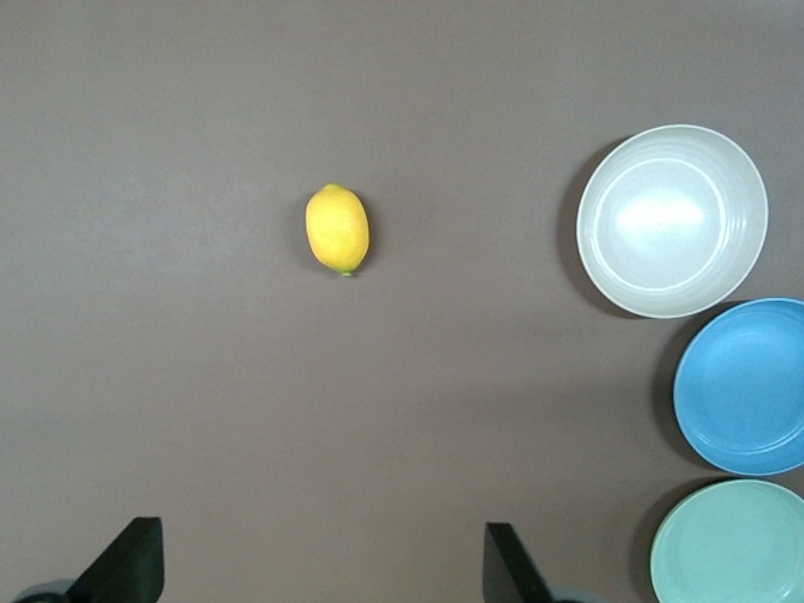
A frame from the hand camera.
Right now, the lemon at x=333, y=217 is 40.7 cm from the gripper tips.
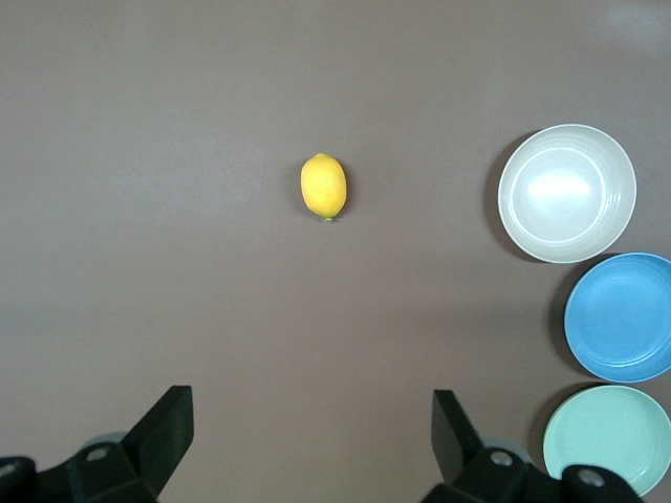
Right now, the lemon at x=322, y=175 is 40.9 cm from the gripper tips.
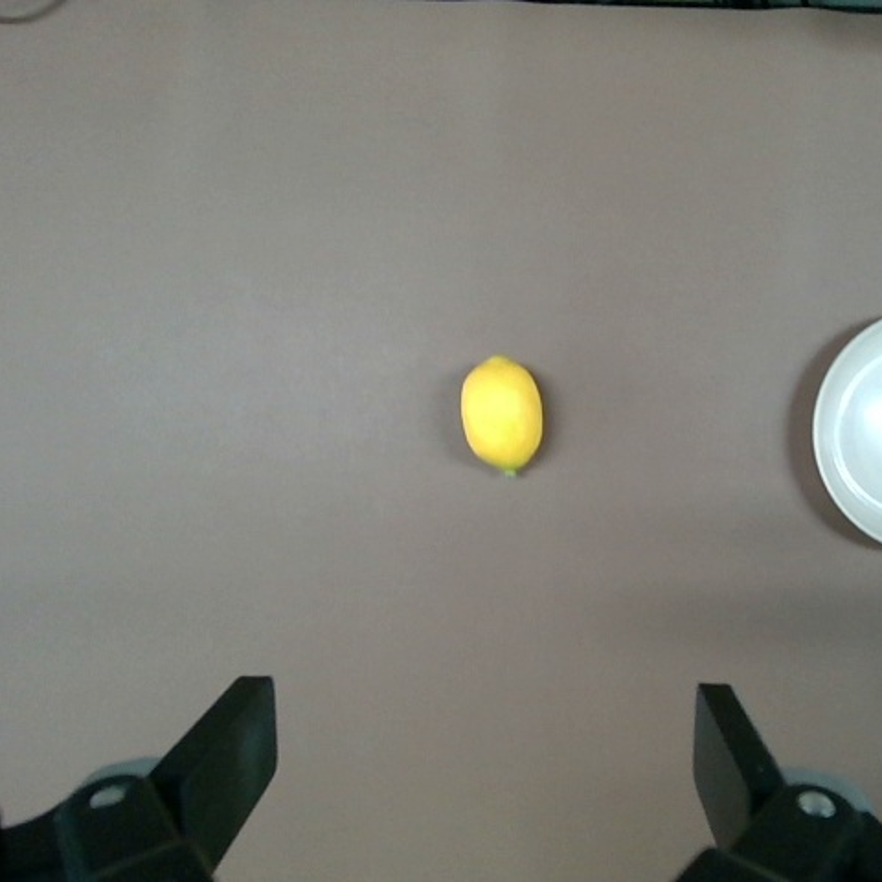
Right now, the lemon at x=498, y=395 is 37.8 cm from the gripper tips.
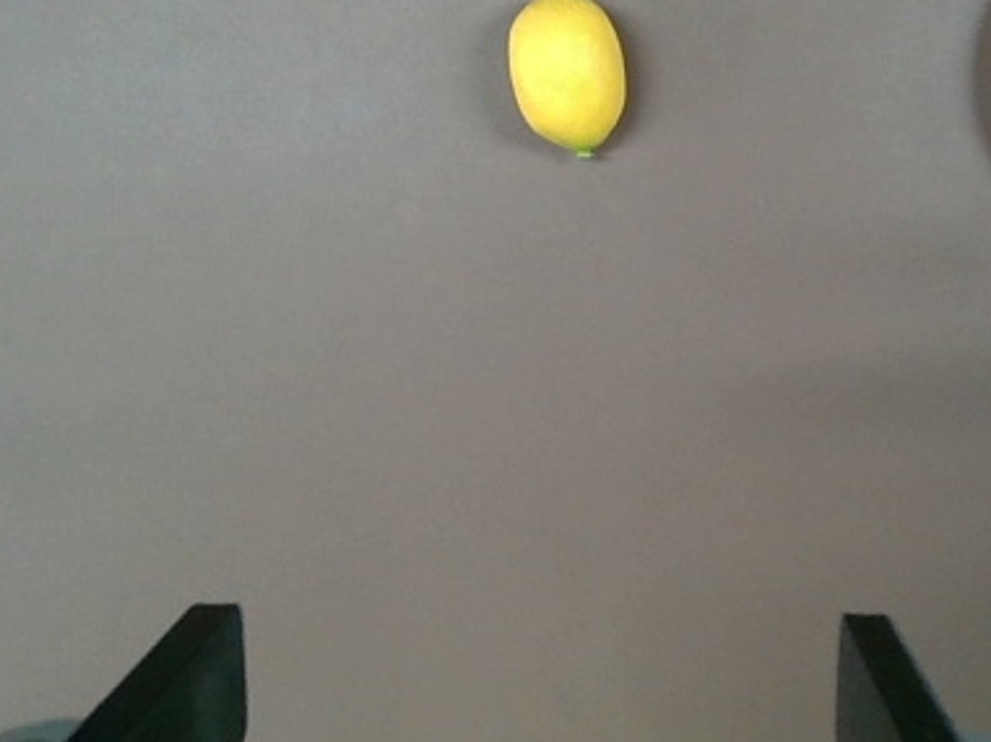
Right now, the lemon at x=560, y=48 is 40.7 cm from the gripper tips.
